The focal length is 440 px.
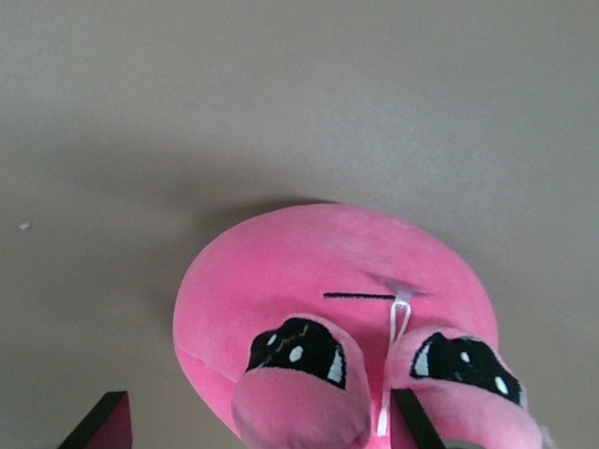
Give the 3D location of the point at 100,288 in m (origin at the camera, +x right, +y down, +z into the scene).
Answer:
(-0.148, 0.048, 0.321)

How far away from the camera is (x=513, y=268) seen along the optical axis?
31.9cm

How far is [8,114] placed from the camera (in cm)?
30.3

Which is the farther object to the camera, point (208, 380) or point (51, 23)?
point (51, 23)

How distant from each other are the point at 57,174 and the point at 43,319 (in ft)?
0.362

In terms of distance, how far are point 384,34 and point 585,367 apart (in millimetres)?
285

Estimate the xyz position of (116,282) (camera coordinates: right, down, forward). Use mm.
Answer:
(-135, 43, 321)

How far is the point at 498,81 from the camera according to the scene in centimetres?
30.1

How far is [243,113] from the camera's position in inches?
11.95

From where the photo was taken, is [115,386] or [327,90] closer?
[327,90]

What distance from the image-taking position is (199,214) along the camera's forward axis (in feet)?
1.029

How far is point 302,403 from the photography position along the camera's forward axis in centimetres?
14.0

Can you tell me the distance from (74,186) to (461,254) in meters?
0.281

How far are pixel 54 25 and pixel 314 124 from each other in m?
0.188

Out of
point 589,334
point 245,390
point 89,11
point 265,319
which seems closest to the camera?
point 245,390

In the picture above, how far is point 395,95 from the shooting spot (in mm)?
302

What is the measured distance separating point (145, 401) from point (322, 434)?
247 mm

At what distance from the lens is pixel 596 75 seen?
30.0 cm

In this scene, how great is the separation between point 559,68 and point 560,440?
276 millimetres

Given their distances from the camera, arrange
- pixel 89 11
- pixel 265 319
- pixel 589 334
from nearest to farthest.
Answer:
pixel 265 319 < pixel 89 11 < pixel 589 334

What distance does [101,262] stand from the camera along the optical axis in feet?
1.045

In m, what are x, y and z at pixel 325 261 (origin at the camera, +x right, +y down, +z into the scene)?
(0.012, 0.017, 0.206)

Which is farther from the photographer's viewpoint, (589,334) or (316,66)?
(589,334)
